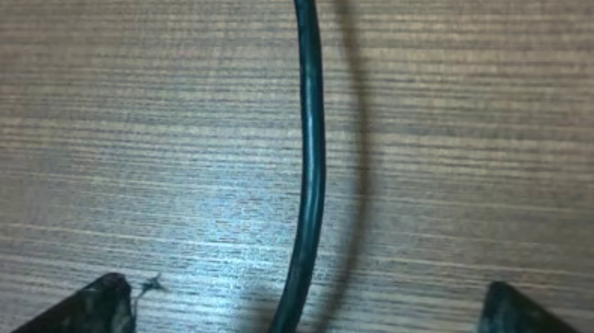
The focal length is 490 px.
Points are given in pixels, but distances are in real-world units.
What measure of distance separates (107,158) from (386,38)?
100 mm

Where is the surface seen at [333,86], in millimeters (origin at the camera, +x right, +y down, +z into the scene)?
(12, -26, 154)

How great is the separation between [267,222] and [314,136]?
3.4cm

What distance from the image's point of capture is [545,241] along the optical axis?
0.129 meters

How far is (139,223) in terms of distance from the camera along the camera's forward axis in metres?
0.155

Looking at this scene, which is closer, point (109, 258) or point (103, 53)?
point (109, 258)

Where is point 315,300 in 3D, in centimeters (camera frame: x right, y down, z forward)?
(0.5, 3.7, 13.8)

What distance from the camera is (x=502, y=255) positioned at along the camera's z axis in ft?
0.429

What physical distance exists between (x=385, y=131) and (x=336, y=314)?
5.4cm

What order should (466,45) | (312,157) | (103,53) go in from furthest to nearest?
(103,53)
(466,45)
(312,157)

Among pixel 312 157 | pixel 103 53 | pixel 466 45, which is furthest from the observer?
pixel 103 53

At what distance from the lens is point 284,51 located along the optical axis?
161 mm

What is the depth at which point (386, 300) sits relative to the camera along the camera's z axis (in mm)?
134

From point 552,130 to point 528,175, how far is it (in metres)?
0.015

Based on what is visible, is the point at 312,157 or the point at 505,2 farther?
the point at 505,2

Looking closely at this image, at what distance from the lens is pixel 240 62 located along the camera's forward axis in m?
0.164

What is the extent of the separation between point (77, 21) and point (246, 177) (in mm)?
94

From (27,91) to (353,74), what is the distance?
0.119 m

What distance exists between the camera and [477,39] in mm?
148

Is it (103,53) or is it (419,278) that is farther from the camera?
(103,53)

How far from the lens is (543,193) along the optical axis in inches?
5.22

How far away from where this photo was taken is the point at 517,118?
0.139 m

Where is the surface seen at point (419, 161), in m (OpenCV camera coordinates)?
(0.036, -0.001, 0.142)
